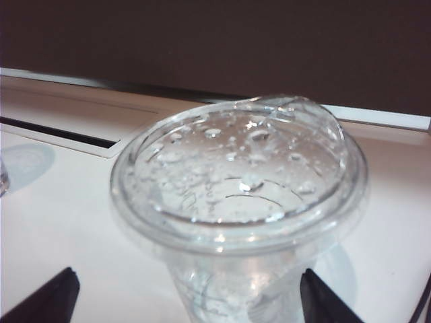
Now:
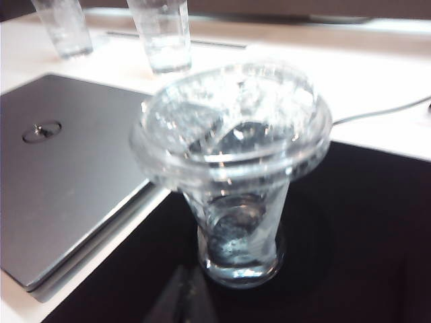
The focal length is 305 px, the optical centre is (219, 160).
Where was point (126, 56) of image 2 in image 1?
out of view
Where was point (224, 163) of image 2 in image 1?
moved
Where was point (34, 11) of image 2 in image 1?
out of view
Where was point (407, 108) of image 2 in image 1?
out of view
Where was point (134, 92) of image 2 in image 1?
out of view
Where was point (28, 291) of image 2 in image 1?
out of view
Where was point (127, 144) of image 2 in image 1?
out of view
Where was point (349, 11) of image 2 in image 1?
[260, 86]
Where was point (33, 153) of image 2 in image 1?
out of view
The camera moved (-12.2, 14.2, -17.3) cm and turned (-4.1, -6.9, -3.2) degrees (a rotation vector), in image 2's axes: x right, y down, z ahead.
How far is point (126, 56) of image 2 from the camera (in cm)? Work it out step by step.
In image 1: out of view, so can't triangulate
Depth ≈ 56.7 cm
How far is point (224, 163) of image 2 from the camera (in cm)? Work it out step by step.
In image 1: it moved, so can't triangulate
Depth ≈ 11.1 cm
